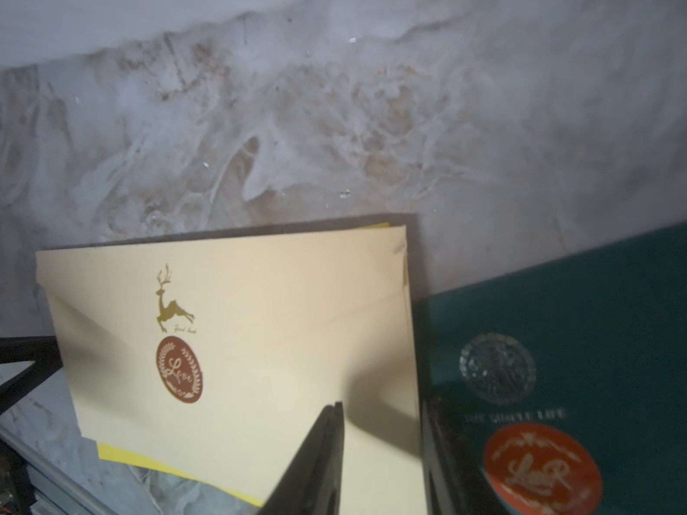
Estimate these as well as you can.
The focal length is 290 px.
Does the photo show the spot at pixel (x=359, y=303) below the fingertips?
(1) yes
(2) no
2

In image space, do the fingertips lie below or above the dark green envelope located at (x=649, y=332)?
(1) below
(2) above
1

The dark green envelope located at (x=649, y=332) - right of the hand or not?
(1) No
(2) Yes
2

